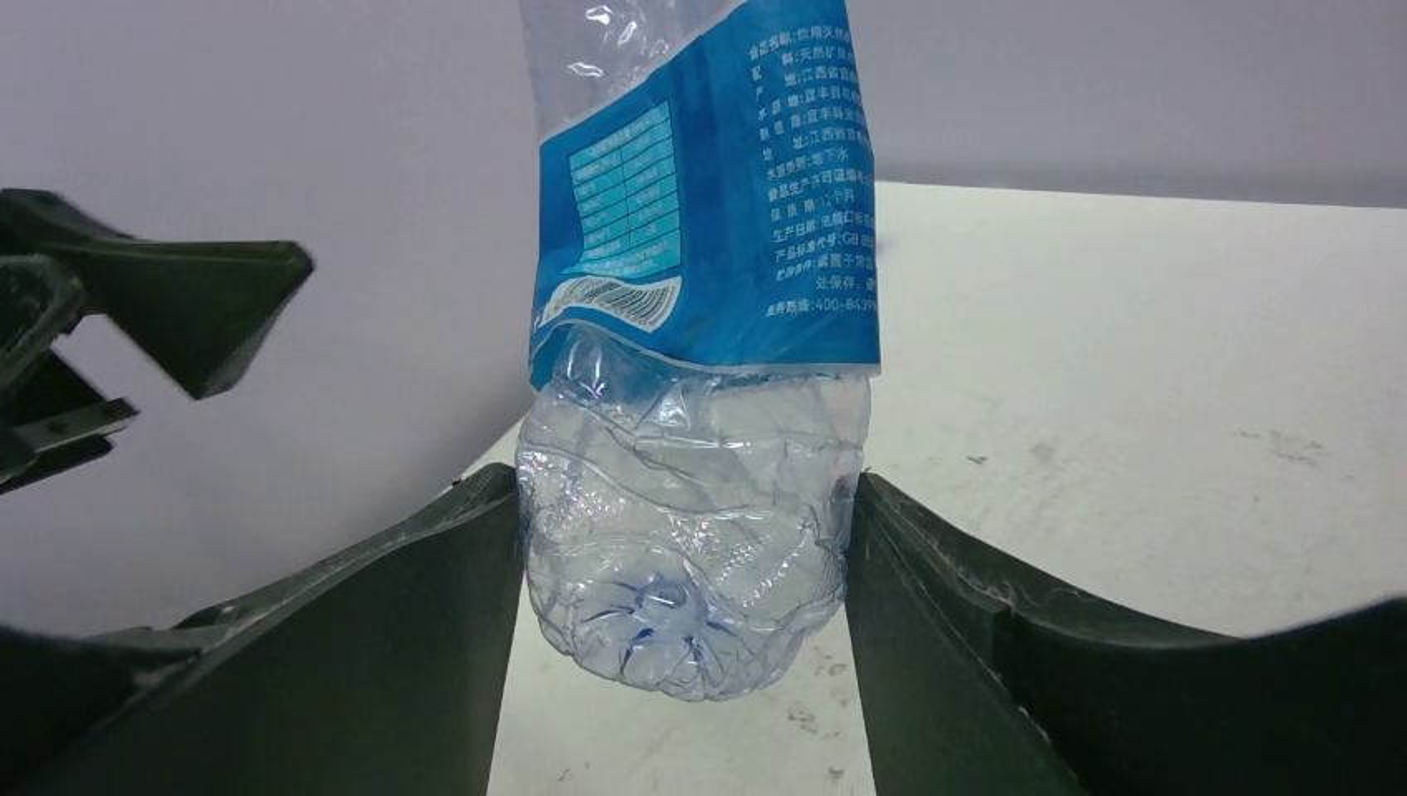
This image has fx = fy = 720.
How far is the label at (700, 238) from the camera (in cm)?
12.5
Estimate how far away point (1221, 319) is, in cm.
44.6
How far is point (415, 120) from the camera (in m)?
0.658
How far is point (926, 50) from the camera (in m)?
0.622
